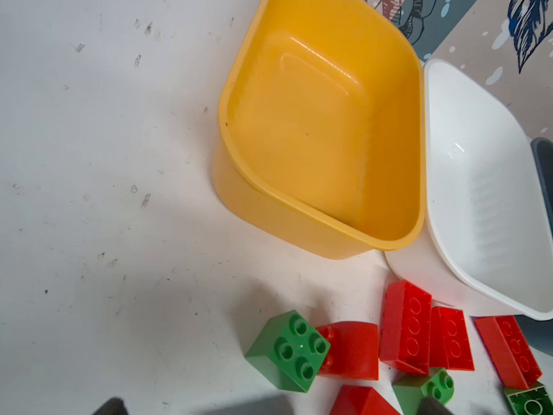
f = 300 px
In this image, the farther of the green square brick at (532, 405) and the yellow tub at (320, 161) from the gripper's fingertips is the green square brick.
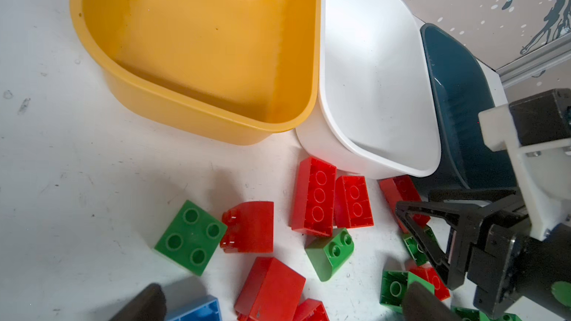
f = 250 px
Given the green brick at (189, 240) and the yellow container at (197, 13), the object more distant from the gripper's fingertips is the yellow container.
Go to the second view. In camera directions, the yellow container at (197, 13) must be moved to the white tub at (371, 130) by 0.200 m to the right, 0.102 m down and 0.076 m forward.
